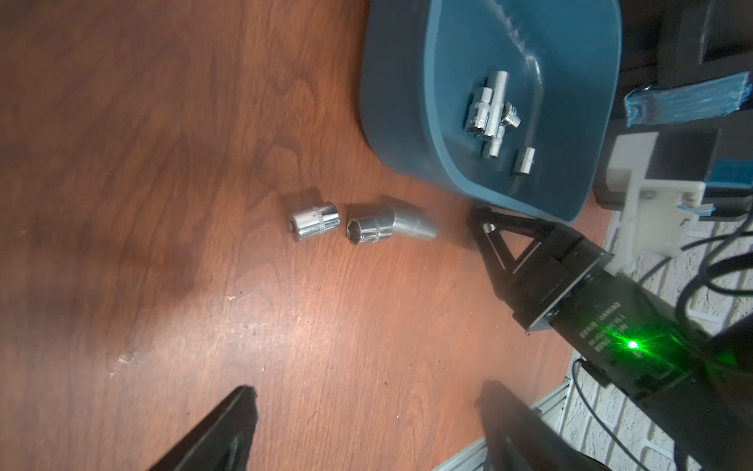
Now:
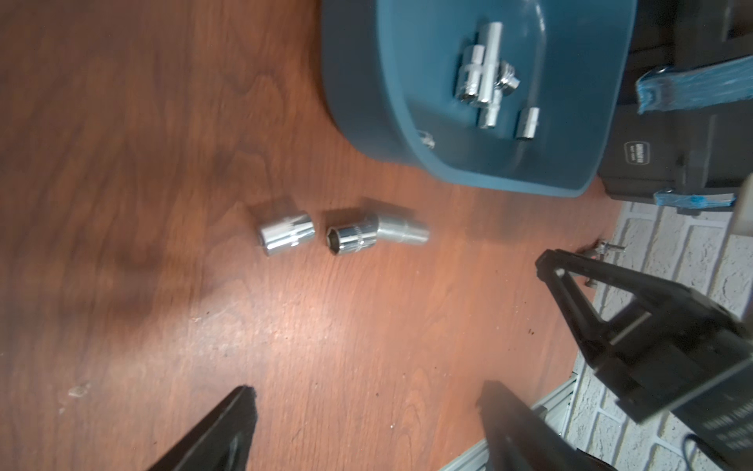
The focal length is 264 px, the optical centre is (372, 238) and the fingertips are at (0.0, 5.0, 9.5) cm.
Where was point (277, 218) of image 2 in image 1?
[306, 207]
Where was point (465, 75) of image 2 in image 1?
[475, 111]
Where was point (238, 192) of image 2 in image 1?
[272, 182]
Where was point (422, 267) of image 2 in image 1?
[429, 263]
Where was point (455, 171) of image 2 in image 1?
[468, 181]
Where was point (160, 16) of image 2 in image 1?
[218, 24]
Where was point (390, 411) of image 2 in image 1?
[397, 401]
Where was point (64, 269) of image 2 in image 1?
[124, 243]
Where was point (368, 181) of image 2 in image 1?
[384, 179]
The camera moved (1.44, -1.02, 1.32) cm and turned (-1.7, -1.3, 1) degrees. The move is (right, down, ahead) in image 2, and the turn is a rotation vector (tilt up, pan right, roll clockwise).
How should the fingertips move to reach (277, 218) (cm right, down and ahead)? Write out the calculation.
Match in image 1: (306, 207)
Lens distortion: small
Without the rotation = (306, 207) rotated by (1.7, 1.3, -1) degrees = (311, 200)
Shift in x = 311 - 277 = 34 px
Pixels from centre = 311 - 372 = -61 px
Depth = (focal length * move right - pixels from centre * move ahead) / shift = (264 * 1.44 - (-61) * 1.32) / 34 = (380.16 - (-80.52)) / 34 = 460.68 / 34 = 13.5 cm
Right of the camera = (x - centre x) * depth / focal length = (277 - 372) * 13.5 / 264 = -4.9 cm
Down from the camera = (y - centre y) * depth / focal length = (218 - 238) * 13.5 / 264 = -1.0 cm
Offset = (right, down, depth) - fingertips = (-4.9, -1.0, 13.5) - (0.0, 5.0, 9.5) = (-4.9, -6.0, 4.0) cm
Between the fingers? no
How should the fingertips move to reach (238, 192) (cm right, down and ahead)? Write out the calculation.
Match in image 1: (272, 182)
Lens distortion: small
Without the rotation = (272, 182) rotated by (1.7, 1.3, -1) degrees = (277, 176)
Shift in x = 277 - 238 = 39 px
Pixels from centre = 277 - 372 = -95 px
Depth = (focal length * move right - pixels from centre * move ahead) / shift = (264 * 1.44 - (-95) * 1.32) / 39 = (380.16 - (-125.4)) / 39 = 505.56 / 39 = 13.0 cm
Right of the camera: about -6.7 cm
Down from the camera: about -2.1 cm
Offset = (right, down, depth) - fingertips = (-6.7, -2.1, 13.0) - (0.0, 5.0, 9.5) = (-6.7, -7.1, 3.5) cm
Between the fingers? no
